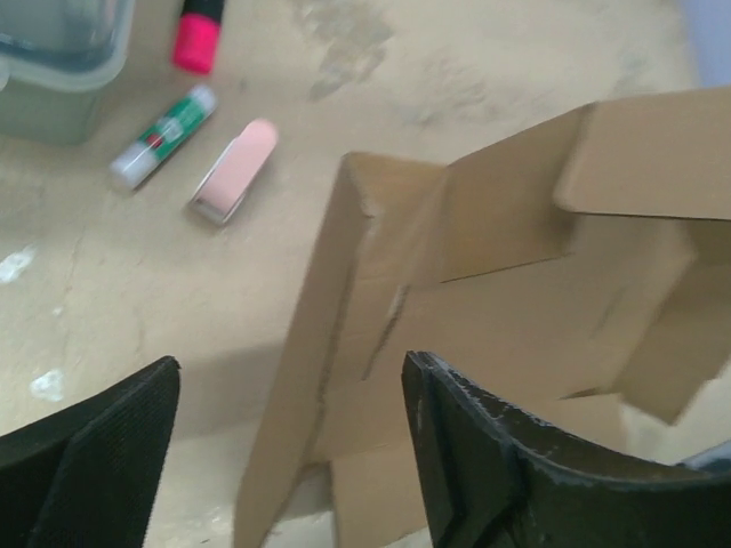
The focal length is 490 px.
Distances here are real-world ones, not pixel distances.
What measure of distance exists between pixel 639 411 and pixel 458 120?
1.114 ft

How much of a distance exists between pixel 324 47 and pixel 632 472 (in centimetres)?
39.0

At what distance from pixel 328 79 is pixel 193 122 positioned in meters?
0.125

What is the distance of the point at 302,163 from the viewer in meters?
0.362

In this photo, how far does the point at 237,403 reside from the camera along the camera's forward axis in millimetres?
310

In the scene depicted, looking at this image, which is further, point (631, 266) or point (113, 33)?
point (631, 266)

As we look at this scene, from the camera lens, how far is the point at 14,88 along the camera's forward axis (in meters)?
0.186

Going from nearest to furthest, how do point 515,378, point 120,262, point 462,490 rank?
1. point 462,490
2. point 120,262
3. point 515,378

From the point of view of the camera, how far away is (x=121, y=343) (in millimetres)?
281

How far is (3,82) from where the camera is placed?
0.578 feet

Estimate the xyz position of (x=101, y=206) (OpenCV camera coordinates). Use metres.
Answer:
(-0.161, -0.042, 0.287)

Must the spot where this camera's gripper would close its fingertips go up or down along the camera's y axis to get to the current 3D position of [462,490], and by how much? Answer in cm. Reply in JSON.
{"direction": "down", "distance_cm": 2.0}

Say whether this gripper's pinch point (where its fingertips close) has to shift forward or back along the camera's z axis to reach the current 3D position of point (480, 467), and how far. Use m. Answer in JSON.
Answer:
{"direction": "back", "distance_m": 0.056}

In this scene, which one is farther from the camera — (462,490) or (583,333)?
(583,333)

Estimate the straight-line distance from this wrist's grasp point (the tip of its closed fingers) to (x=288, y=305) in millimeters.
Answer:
195

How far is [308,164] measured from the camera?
0.365 meters

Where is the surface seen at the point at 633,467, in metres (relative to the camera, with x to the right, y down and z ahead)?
(0.036, 0.026, 0.069)

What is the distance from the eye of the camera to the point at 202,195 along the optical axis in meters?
0.297

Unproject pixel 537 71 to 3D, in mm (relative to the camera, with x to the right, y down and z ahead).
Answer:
(174, -207, 519)

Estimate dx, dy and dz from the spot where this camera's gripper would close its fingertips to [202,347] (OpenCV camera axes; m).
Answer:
(-0.084, 0.022, 0.158)

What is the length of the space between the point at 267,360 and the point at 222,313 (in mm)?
44

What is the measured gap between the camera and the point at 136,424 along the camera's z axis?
0.105m

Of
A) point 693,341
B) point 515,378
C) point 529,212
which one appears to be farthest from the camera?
point 693,341

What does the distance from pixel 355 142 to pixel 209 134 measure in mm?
116

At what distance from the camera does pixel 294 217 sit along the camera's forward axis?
35.2 cm

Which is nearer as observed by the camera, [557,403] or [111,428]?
[111,428]

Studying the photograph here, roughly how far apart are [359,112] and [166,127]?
160mm
